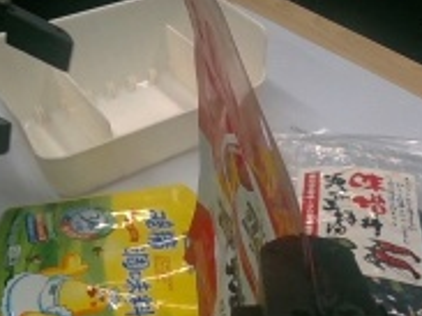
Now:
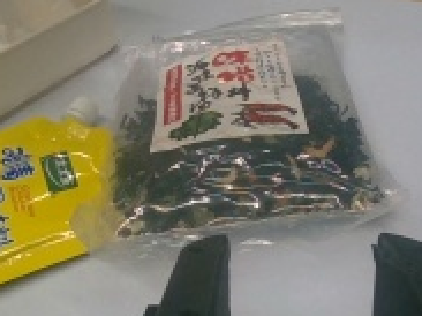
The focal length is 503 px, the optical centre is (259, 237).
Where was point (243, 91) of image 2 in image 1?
[375, 223]
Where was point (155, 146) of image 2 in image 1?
hidden
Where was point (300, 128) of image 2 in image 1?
out of view
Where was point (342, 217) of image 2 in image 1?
out of view
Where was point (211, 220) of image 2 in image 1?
out of view
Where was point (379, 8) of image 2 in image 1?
out of view
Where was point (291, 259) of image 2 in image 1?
out of view
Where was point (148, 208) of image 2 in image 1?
out of view
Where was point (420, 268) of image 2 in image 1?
on the gripper
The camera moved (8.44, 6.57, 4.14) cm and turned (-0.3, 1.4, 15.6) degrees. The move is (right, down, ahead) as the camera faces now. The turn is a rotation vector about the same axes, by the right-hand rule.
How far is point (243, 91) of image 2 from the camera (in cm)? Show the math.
Match in image 1: (375, 223)
Lens distortion: small
With the camera's turn undone = (375, 223) rotated by (0.3, -1.4, -15.6) degrees = (354, 192)
Parallax in x = 354 - 243 = 111 px
Pixels from centre = 354 - 259 = 95 px
Depth = (focal length * move right - pixels from centre * move ahead) / parallax = (503 * 8.44 - 95 * 4.14) / 111 = (4245.32 - 393.3) / 111 = 3852.02 / 111 = 34.7 cm
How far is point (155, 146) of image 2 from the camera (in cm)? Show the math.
Match in image 1: hidden, so can't triangulate
Depth by eye ≈ 31.5 cm
